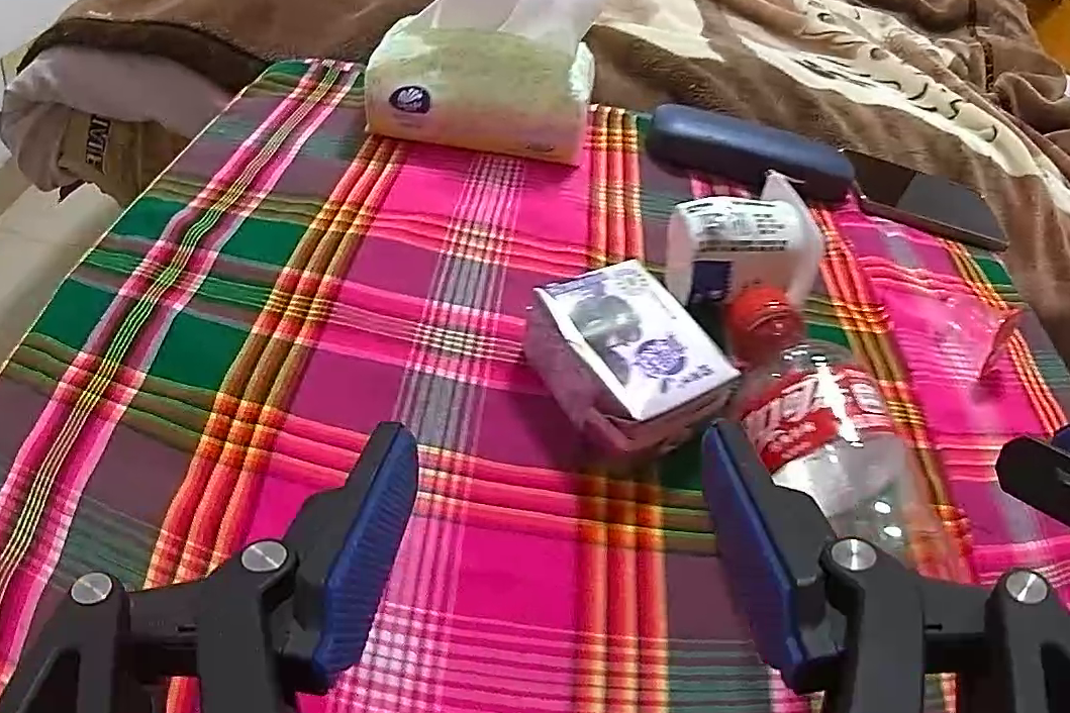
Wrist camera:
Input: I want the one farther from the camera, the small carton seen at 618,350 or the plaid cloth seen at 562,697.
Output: It would be the small carton.
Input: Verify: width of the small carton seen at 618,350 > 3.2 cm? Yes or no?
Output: yes
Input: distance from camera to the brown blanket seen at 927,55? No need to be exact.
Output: Maybe 105 cm.
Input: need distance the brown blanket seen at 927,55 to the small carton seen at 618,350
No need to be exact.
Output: Roughly 119 cm in a straight line.
